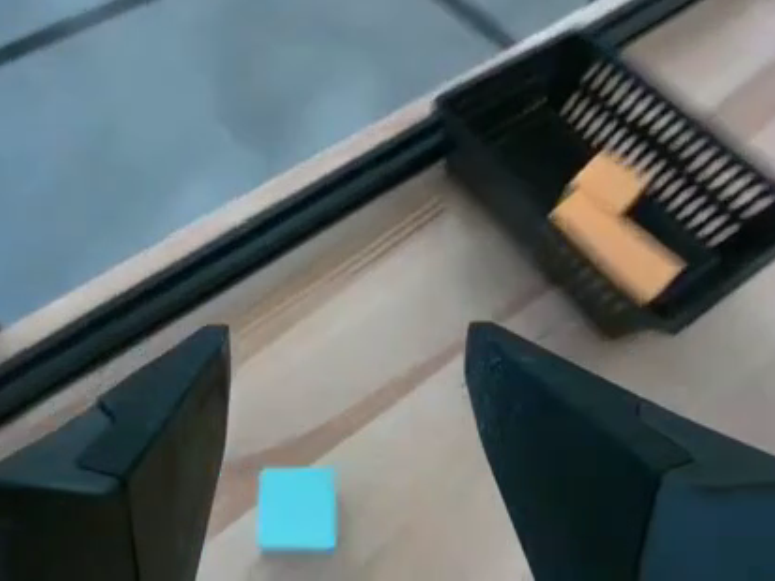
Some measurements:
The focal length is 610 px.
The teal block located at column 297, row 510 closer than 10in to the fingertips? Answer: yes
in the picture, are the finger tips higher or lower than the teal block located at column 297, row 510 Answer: higher
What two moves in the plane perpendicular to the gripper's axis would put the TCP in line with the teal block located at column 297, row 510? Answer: 0.5in left / 4.8in down
